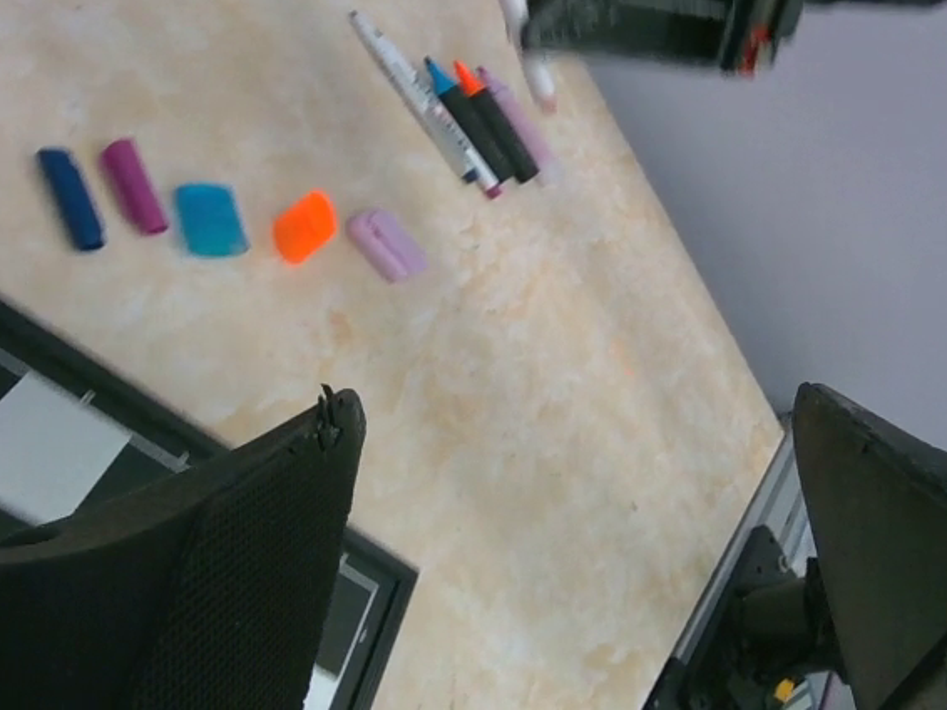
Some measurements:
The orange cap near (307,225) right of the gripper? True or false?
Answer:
False
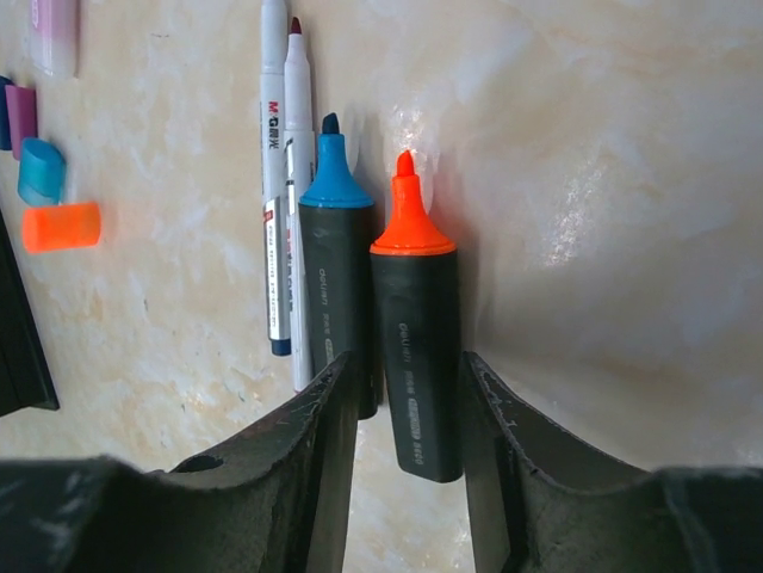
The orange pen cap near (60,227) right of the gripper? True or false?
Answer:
False
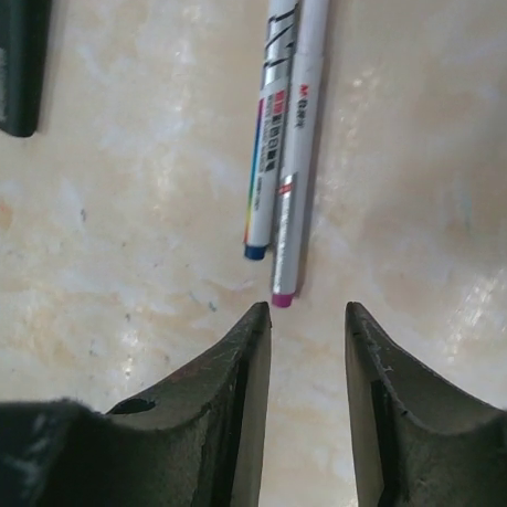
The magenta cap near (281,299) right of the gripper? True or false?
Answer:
False
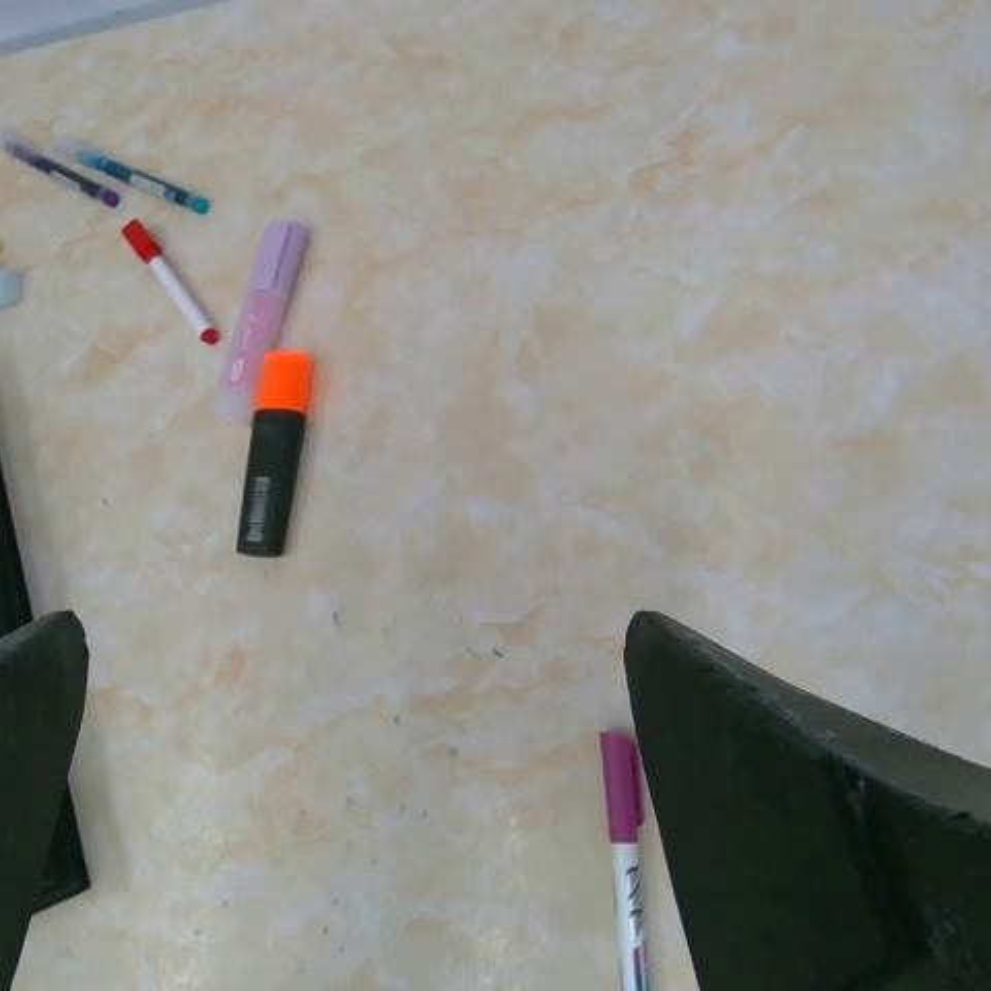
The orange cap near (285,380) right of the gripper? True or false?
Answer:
False
